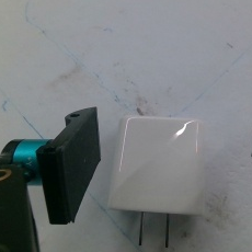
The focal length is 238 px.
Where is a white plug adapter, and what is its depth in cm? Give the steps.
Location: (158, 164)
Endpoints: (154, 212), (160, 117)
Size in pixels = √((160 - 154)² + (212 - 117)²) = 95 px
Actual size ≈ 4.7 cm
Distance from the camera = focal length × actual size / size in pixels = 238 × 4.7 / 95 = 11.8 cm
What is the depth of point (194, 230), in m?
0.130
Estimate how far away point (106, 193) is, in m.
0.138
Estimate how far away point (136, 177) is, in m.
0.117
